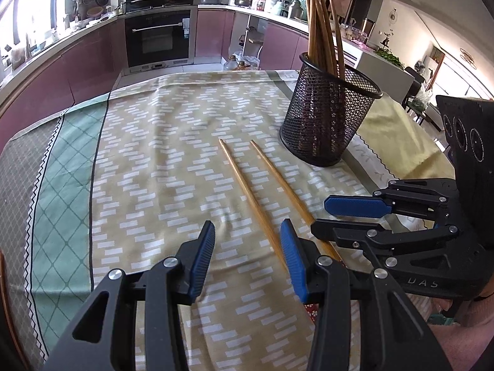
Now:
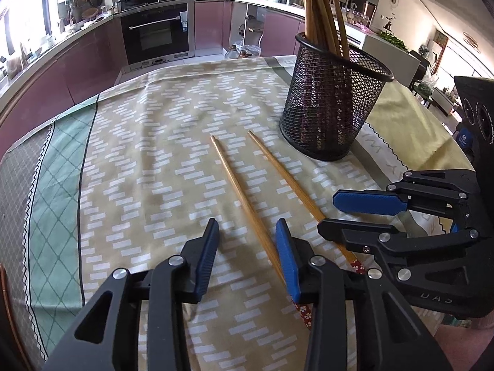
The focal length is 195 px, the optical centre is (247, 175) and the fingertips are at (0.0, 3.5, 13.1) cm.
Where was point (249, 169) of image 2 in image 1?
[254, 169]
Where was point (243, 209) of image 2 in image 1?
[248, 203]
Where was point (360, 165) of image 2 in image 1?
[351, 172]
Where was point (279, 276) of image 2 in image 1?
[280, 261]
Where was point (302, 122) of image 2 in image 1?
[300, 131]
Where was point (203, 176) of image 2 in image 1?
[213, 173]
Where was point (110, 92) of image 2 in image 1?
[121, 92]
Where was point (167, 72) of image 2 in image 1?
[176, 78]
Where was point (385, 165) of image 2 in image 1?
[374, 173]
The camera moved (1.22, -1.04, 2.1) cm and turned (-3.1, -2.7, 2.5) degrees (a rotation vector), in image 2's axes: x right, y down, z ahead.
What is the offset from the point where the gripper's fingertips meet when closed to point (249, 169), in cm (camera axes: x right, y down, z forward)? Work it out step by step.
Match in image 1: (254, 169)
Lens distortion: too large to triangulate
Depth: about 16.0 cm
Right of the camera = (x - centre x) * depth / focal length = (249 - 247) * 16.0 / 195 = 0.2 cm
Down from the camera = (y - centre y) * depth / focal length = (169 - 175) * 16.0 / 195 = -0.5 cm
Offset = (right, down, depth) - fingertips = (0.2, -0.5, 16.0) - (0.0, 3.5, 13.1) = (0.2, -4.0, 2.9) cm
Would the fingertips close on that exact spot? no
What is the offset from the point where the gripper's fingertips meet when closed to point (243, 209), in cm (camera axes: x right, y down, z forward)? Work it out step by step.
Match in image 1: (248, 203)
Lens distortion: small
Corrected for the turn = (248, 203) rotated by (3.1, 2.7, -2.5) degrees = (258, 192)
Disparity in y = 192 - 209 = -17 px
Pixels from centre = 192 - 175 = 17 px
Depth = (focal length * move down - pixels from centre * move ahead) / disparity = (195 * (-1.04) - 17 * 2.1) / (-17) = (-202.8 - 35.7) / (-17) = -238.5 / (-17) = 14.0 cm
Right of the camera = (x - centre x) * depth / focal length = (243 - 247) * 14.0 / 195 = -0.3 cm
Down from the camera = (y - centre y) * depth / focal length = (209 - 175) * 14.0 / 195 = 2.4 cm
Offset = (right, down, depth) - fingertips = (-0.3, 2.4, 14.0) - (0.0, 3.5, 13.1) = (-0.3, -1.1, 0.9) cm
Would the fingertips close on that exact spot? maybe
